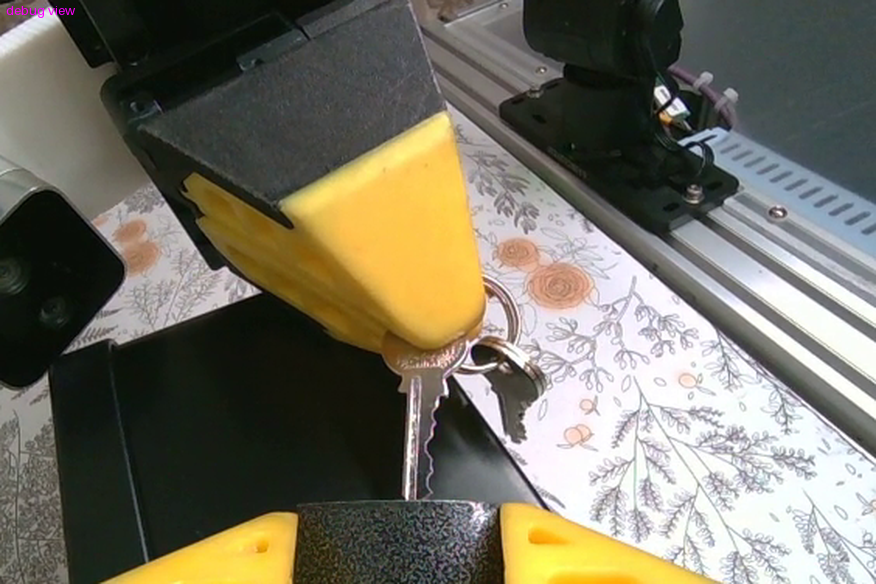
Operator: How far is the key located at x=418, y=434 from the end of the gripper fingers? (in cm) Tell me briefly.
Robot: Roughly 2.2 cm.
